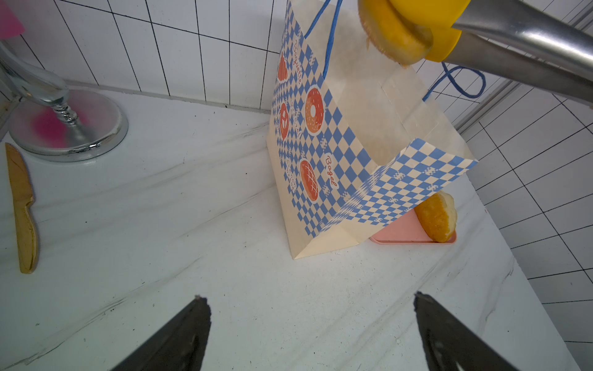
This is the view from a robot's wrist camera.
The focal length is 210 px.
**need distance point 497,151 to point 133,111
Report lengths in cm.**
about 99.3cm

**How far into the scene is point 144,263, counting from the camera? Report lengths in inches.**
about 12.3in

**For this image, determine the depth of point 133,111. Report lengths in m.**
about 0.428m

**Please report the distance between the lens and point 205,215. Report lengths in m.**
about 0.373m

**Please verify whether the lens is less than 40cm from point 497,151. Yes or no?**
no

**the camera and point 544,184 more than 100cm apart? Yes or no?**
no

